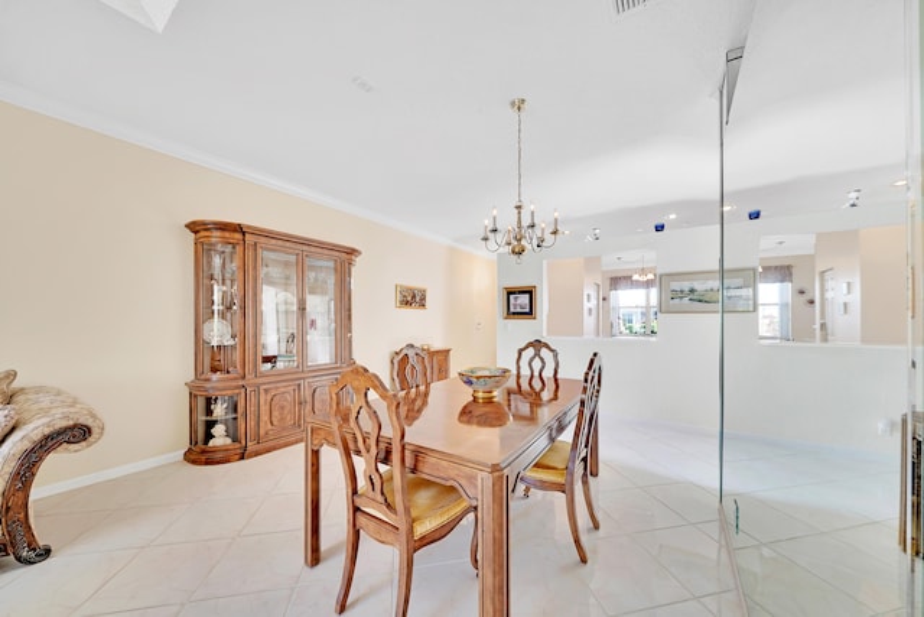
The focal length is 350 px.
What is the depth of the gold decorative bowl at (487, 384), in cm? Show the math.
Edge pixels: (458, 375), (510, 375)
Real size ≈ 31.7 cm
Apparent size = 510 − 458 = 52 px
Distance = focal length × real size ÷ apparent size = 350 × 31.7 ÷ 52 = 213.4 cm
